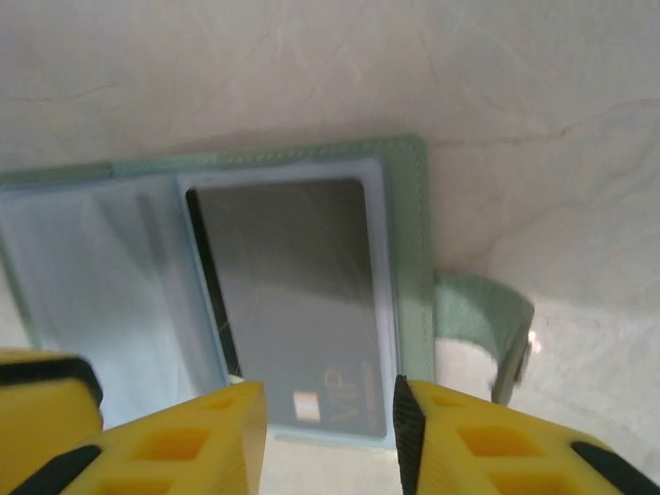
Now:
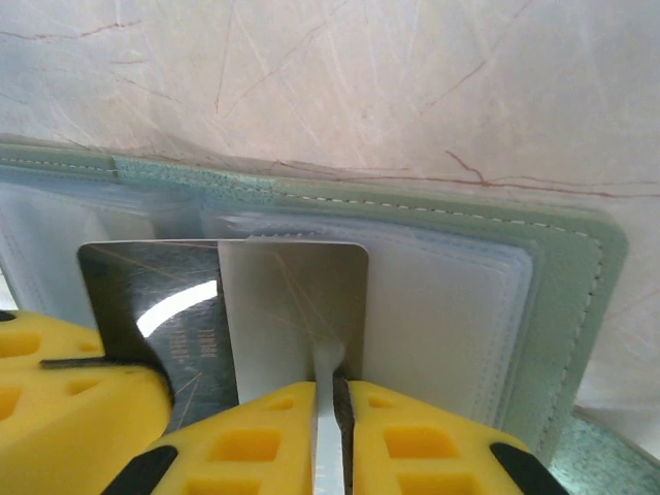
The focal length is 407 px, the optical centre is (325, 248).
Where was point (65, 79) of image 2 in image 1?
[62, 125]
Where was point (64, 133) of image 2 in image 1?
[57, 163]
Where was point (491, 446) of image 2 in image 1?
on the gripper
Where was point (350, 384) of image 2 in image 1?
on the gripper
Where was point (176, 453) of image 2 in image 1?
on the gripper
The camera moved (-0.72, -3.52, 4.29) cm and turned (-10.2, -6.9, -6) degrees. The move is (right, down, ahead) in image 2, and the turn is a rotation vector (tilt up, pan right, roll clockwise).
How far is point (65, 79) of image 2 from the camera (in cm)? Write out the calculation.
Same point in image 1: (62, 125)
Lens distortion: small
With the camera's turn undone = (62, 125) rotated by (10.2, 6.9, 6) degrees = (128, 27)
Disparity in x = 128 - 65 = 63 px
Pixels from centre = 128 - 325 = -197 px
Depth = (focal length · move right - pixels from centre · move ahead) / disparity = (407 · (-0.72) - (-197) · 4.29) / 63 = (-293.04 - (-845.13)) / 63 = 552.09 / 63 = 8.8 cm
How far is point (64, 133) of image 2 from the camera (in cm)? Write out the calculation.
Same point in image 1: (57, 163)
Lens distortion: small
With the camera's turn undone = (57, 163) rotated by (10.2, 6.9, 6) degrees = (123, 67)
Disparity in y = 67 - 133 = -66 px
Pixels from centre = 67 - 248 = -181 px
Depth = (focal length · move down - pixels from centre · move ahead) / disparity = (407 · (-3.52) - (-181) · 4.29) / (-66) = (-1432.64 - (-776.49)) / (-66) = -656.15 / (-66) = 9.9 cm
